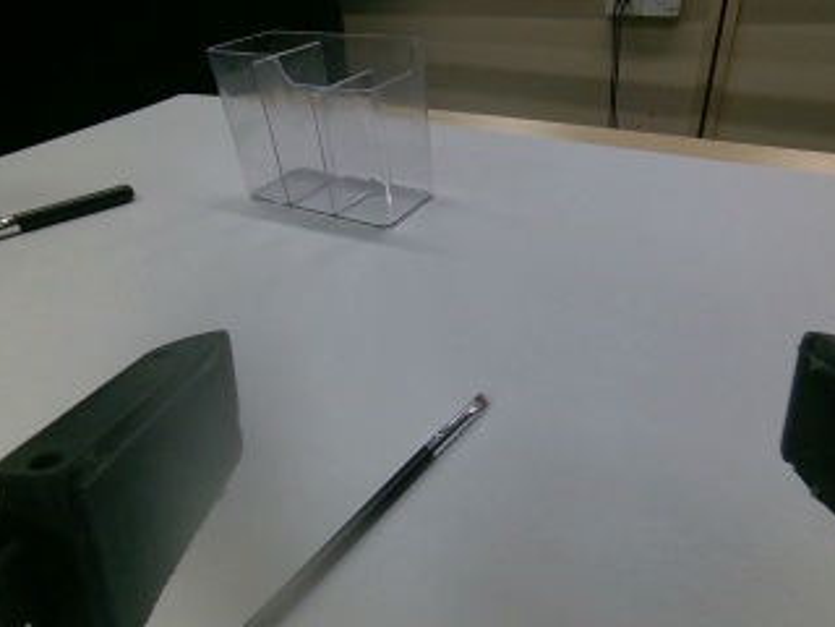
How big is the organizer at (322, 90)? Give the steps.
Actual size ~ 13.2 cm
Edge pixels: (230, 129), (426, 129)
Size in the image = 426 - 230 = 196 px
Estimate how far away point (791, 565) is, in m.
0.17
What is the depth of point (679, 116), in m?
1.45
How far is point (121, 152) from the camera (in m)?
0.51
